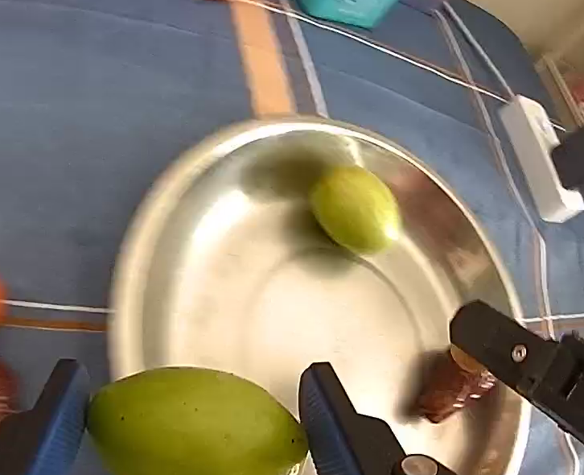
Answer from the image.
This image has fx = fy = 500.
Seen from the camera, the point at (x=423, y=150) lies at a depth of 33.0 centimetres.
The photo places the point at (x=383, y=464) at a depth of 8.3 centimetres.
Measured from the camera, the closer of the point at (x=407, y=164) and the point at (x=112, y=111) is the point at (x=112, y=111).
